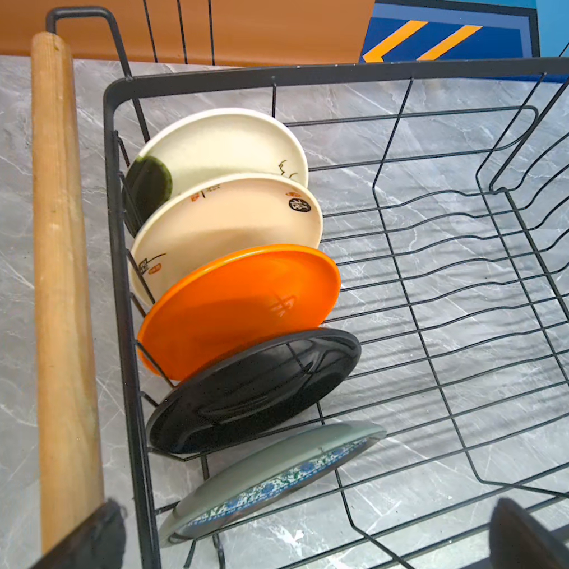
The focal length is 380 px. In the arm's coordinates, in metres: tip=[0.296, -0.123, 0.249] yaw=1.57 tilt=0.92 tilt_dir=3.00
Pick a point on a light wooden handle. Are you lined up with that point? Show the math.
Light wooden handle: at (70, 452)
Spot straight below the gripper: (254, 506)
Gap right in the image: about -0.072 m
Gap up in the image: about 0.019 m
Image right, in the arm's axes = (cos(yaw), sin(yaw)) = (cos(1.57), sin(1.57)) = (0.001, 1.000)
Image up, in the arm's axes = (-sin(yaw), cos(yaw)) = (-1.000, 0.001)
Move = gap right * image right + gap up * image up = -0.072 * (0.001, 1.000) + 0.019 * (-1.000, 0.001) = (-0.019, -0.072) m
New position = tip + move = (0.296, -0.123) + (-0.019, -0.072) = (0.277, -0.195) m
Length of the move = sqrt((-0.019)^2 + (-0.072)^2) = 0.074 m
Lined up (within 0.02 m)? 0.074 >= 0.02, so no
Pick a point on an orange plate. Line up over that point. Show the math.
Orange plate: at (264, 294)
Spot straight below the gripper: (254, 506)
Gap right in the image: about -0.005 m, ignoring height (the point only appears right of the landing spot because of the viewpoint)
Gap up in the image: about 0.131 m
Image right, in the arm's axes = (cos(yaw), sin(yaw)) = (cos(1.57), sin(1.57)) = (0.001, 1.000)
Image up, in the arm's axes = (-sin(yaw), cos(yaw)) = (-1.000, 0.001)
Move = gap right * image right + gap up * image up = -0.005 * (0.001, 1.000) + 0.131 * (-1.000, 0.001) = (-0.131, -0.005) m
New position = tip + move = (0.296, -0.123) + (-0.131, -0.005) = (0.165, -0.128) m
Length of the move = sqrt((-0.131)^2 + (-0.005)^2) = 0.131 m
Lined up before moving (within 0.02 m)? 0.131 >= 0.02, so no
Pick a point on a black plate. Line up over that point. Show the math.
Black plate: at (268, 382)
Spot straight below the gripper: (254, 506)
Gap right in the image: about 0.000 m
Gap up in the image: about 0.068 m
Image right, in the arm's axes = (cos(yaw), sin(yaw)) = (cos(1.57), sin(1.57)) = (0.001, 1.000)
Image up, in the arm's axes = (-sin(yaw), cos(yaw)) = (-1.000, 0.001)
Move = gap right * image right + gap up * image up = 0.000 * (0.001, 1.000) + 0.068 * (-1.000, 0.001) = (-0.068, 0.000) m
New position = tip + move = (0.296, -0.123) + (-0.068, 0.000) = (0.228, -0.123) m
Length of the move = sqrt((-0.068)^2 + 0.000^2) = 0.068 m
Lined up before moving (within 0.02 m)? 0.068 >= 0.02, so no
